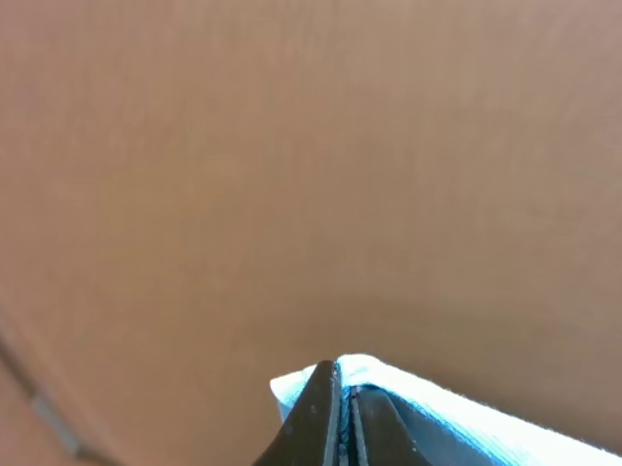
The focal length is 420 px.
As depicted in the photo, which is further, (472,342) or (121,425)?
(121,425)

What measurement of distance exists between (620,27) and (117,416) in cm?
62.8

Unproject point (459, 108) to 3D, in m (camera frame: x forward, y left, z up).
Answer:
(0.236, -0.086, 0.072)

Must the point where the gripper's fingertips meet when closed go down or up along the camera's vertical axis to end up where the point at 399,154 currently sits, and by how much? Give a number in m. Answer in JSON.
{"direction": "up", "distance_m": 0.083}

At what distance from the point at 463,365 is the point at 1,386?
0.58 metres

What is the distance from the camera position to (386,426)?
0.208ft

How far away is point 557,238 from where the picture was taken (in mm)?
254

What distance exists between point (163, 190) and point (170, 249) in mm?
56

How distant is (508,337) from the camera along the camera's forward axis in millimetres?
304

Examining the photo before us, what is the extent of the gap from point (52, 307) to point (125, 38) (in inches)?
12.20

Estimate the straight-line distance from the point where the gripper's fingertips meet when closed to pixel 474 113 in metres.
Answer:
0.19

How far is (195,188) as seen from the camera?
323 millimetres

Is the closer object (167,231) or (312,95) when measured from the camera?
(312,95)

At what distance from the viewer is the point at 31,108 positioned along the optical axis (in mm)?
332

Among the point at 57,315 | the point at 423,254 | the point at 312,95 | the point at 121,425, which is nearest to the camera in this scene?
the point at 312,95

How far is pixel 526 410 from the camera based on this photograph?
33.8 centimetres

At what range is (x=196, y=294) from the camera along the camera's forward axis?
38.3cm

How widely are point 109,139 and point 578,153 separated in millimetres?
316

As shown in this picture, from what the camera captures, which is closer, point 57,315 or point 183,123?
point 183,123

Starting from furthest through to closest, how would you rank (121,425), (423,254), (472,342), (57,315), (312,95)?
1. (121,425)
2. (57,315)
3. (472,342)
4. (423,254)
5. (312,95)

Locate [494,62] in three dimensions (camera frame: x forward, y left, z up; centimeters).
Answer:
(21.9, -9.9, 9.2)

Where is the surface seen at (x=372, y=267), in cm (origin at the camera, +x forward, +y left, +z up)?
(30.9, -4.6, -2.5)

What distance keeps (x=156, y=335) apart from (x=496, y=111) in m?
0.37

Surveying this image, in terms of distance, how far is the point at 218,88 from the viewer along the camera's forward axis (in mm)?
276

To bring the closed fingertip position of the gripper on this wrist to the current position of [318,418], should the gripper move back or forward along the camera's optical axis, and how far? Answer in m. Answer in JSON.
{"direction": "back", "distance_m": 0.028}

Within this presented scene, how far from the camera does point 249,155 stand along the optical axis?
0.965ft

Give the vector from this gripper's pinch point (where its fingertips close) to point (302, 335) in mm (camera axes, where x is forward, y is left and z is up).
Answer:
(275, 14, -56)
